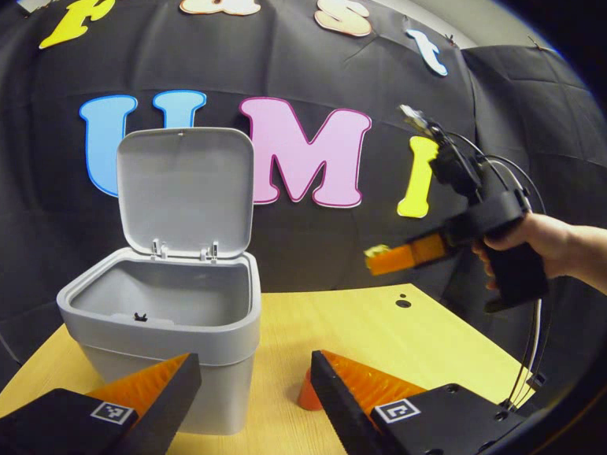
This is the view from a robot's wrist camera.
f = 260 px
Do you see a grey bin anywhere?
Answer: yes
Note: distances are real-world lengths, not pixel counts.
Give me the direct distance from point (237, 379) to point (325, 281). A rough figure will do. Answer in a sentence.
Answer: It's about 61 centimeters.
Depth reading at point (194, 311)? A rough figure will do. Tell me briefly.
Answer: Around 36 centimeters.
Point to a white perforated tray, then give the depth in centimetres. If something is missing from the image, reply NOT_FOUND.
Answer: NOT_FOUND
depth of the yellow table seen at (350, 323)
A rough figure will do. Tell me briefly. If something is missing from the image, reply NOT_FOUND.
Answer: About 64 centimeters from the camera.
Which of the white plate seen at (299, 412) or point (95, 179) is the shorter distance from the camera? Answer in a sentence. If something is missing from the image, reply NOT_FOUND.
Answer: NOT_FOUND
